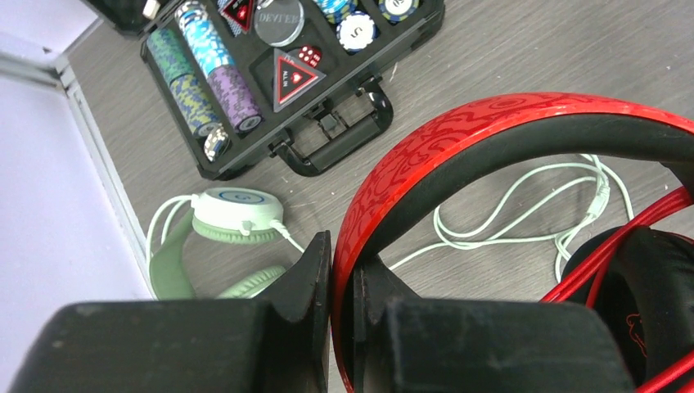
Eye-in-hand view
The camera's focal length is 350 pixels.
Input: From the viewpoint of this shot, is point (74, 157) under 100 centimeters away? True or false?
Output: true
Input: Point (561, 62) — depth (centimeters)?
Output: Estimated at 35.8 centimeters.
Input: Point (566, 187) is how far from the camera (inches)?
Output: Roughly 14.0 inches.
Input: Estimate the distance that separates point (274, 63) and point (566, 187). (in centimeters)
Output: ~33.9 centimeters
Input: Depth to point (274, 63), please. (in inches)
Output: Point (274, 63) sits about 15.7 inches away.
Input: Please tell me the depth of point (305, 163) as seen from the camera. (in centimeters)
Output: That's 41.4 centimeters.
